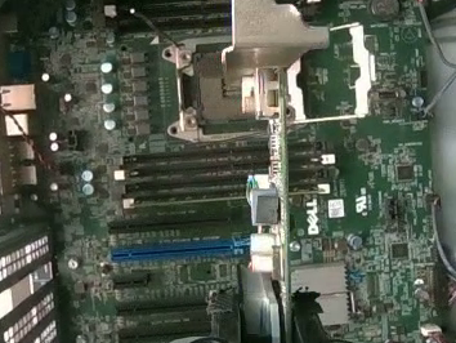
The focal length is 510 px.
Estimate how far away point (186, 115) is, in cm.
36.8
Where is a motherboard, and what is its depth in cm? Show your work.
Position in the image: (155, 148)
Endpoints: (41, 168), (430, 154)
Size in pixels = sqrt((430 - 41)**2 + (168 - 154)**2) = 389 px
True size ~ 28.7 cm
Distance from the camera = focal length * true size / size in pixels = 510 * 28.7 / 389 = 37.6 cm
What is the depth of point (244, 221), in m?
0.38
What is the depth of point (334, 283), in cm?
37.5
